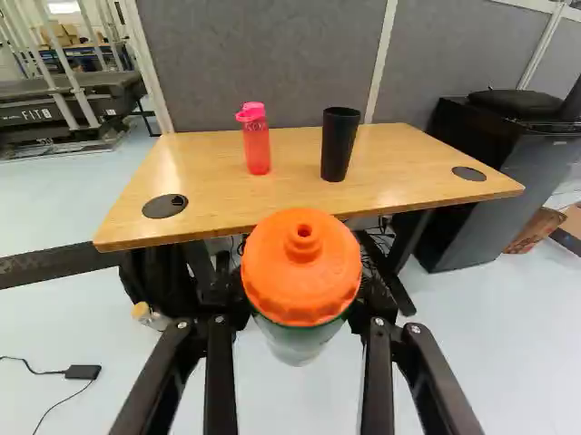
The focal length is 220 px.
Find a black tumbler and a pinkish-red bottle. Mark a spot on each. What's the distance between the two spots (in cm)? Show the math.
Black tumbler: at (339, 120), depth ≈ 47.8 cm
Pinkish-red bottle: at (252, 113), depth ≈ 50.6 cm
Offset across the image ≈ 20.2 cm
Depth offset = 50.6 - 47.8 = 2.8 cm
Total distance = √(offset across the image² + depth offset²) = √(20.2² + 2.8²) = 20.4 cm
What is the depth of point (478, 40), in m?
0.893
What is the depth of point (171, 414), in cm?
9.6
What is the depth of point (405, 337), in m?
0.117
